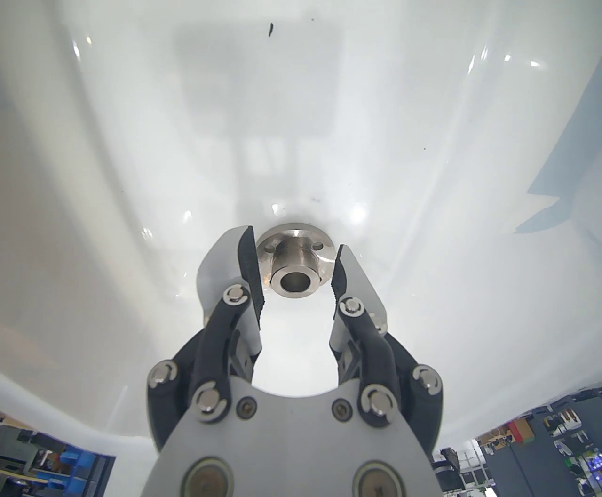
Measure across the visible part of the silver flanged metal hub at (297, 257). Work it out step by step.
Physical size ≈ 4.8 cm
Opposite edges: (292, 223), (303, 297)
Apparent size = √((303 − 292)² + (297 − 223)²) = 75 px
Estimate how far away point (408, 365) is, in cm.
7.4
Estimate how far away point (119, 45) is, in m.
0.082
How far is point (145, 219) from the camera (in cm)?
13.2
